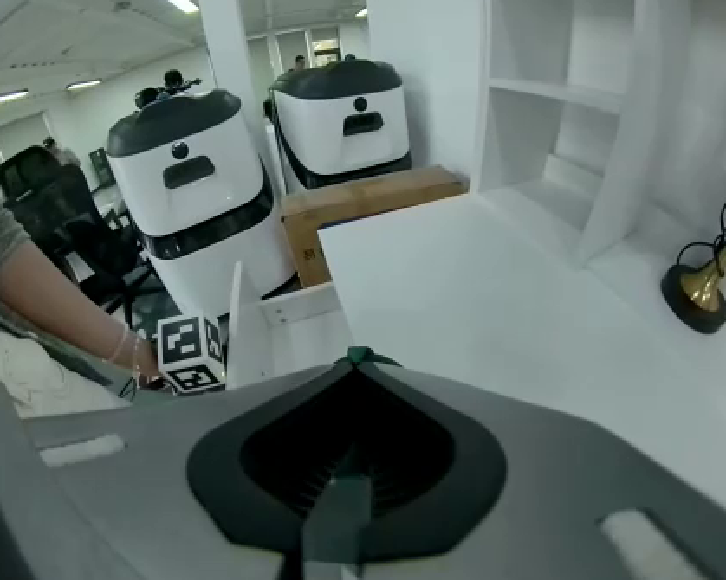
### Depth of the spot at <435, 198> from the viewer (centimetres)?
82.1 cm

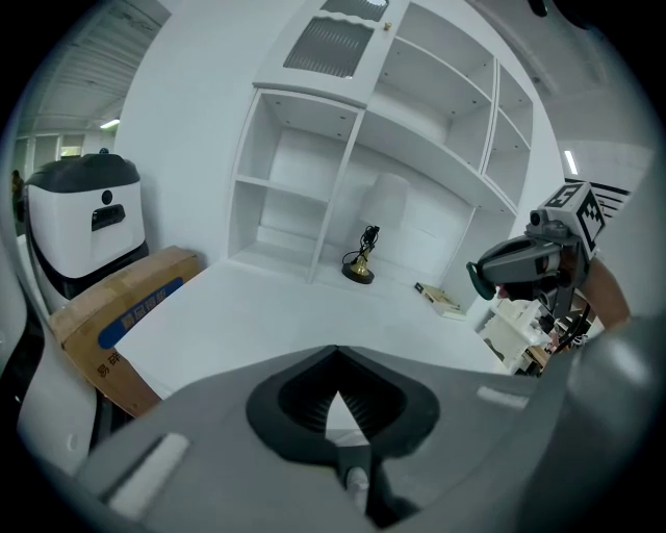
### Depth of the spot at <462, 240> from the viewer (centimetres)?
67.0 cm

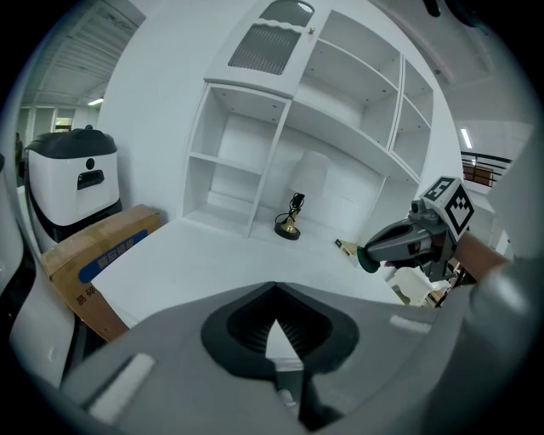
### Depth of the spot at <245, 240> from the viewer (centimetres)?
47.0 cm

